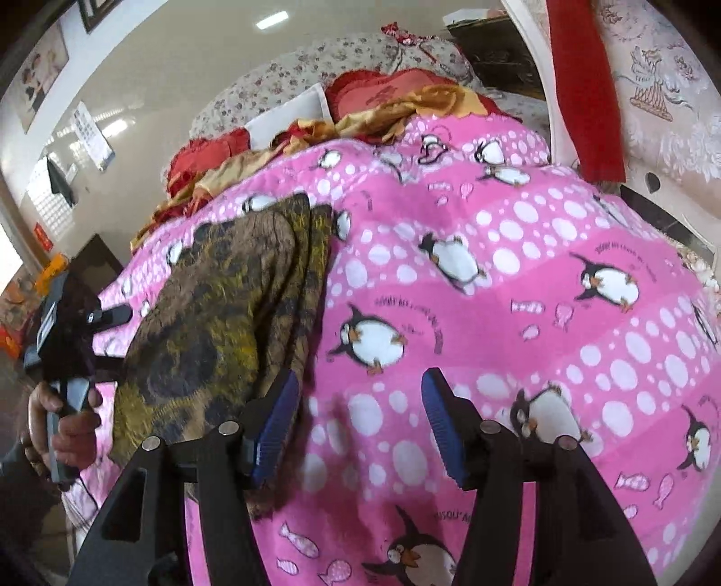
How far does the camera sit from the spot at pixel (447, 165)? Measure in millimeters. around 251 millimeters
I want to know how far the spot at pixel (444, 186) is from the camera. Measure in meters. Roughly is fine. around 0.23 meters
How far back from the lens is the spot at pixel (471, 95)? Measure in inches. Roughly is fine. around 14 inches
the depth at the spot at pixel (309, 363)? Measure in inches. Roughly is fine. around 7 inches
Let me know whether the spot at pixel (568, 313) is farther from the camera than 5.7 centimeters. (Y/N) Y
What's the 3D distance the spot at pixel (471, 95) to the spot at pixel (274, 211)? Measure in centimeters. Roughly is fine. around 39 centimeters
